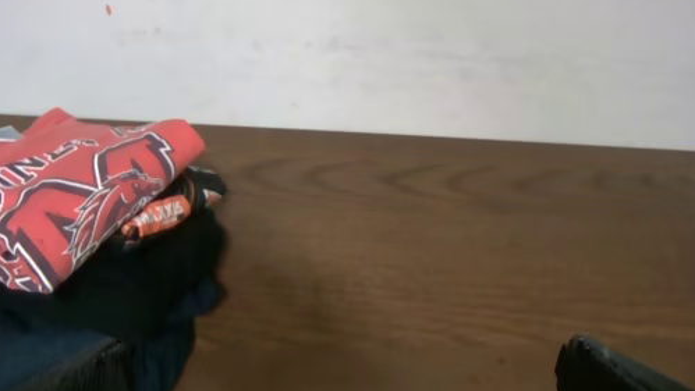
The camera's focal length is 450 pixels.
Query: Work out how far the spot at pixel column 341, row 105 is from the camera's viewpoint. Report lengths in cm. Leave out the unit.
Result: 66.9
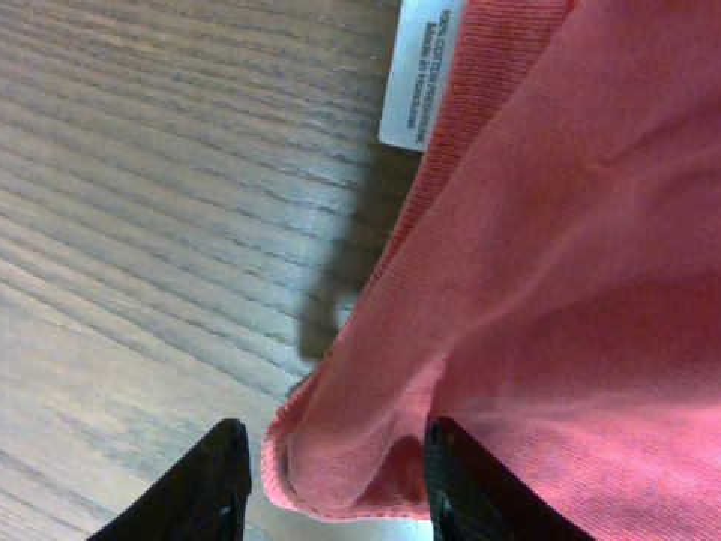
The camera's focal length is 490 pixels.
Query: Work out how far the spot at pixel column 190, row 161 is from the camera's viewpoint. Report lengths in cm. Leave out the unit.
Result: 10.5
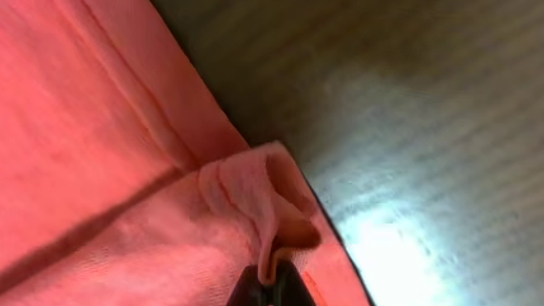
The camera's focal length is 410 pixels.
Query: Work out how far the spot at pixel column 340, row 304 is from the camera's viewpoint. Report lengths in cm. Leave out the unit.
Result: 11.5
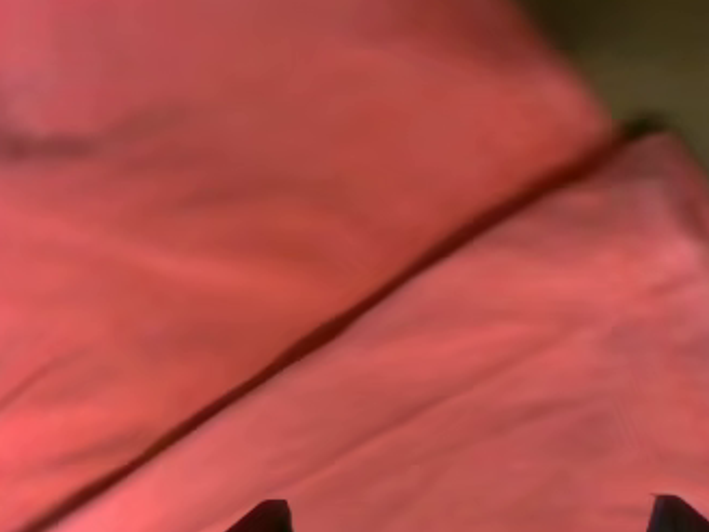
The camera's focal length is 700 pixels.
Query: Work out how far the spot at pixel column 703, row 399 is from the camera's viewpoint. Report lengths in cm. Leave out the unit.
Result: 18.3
